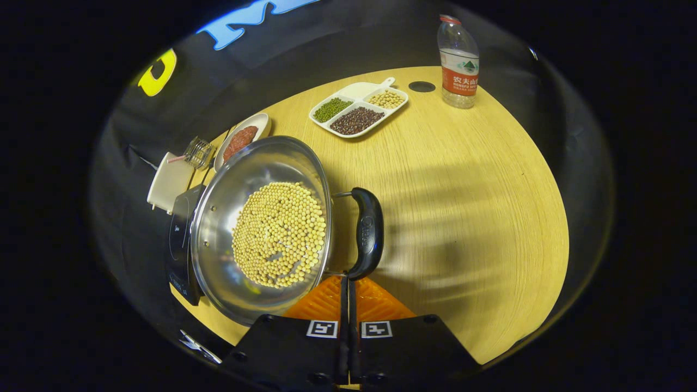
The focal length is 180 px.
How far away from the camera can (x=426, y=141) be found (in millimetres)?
213

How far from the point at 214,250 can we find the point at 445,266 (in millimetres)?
350

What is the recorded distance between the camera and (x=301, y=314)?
7.6cm

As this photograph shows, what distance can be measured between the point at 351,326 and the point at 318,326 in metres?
0.02

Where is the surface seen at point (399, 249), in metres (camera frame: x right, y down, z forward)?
(0.053, 0.059, 0.173)

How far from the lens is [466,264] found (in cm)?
13.9

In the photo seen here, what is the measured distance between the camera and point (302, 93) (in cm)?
42.6

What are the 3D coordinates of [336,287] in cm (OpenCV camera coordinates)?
(-0.9, 7.0, 10.9)

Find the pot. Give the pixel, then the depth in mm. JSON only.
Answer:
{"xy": [218, 217], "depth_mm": 255}

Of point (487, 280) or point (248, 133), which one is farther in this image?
point (248, 133)

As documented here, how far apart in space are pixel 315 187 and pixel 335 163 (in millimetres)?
62

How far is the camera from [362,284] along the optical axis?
4.50 inches

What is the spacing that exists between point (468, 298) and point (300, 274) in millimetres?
195

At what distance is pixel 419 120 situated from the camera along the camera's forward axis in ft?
0.76

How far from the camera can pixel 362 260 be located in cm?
10.8

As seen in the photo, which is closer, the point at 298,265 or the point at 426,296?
the point at 426,296

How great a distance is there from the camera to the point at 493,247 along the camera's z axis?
133 mm

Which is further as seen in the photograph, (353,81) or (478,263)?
(353,81)

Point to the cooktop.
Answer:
(179, 245)
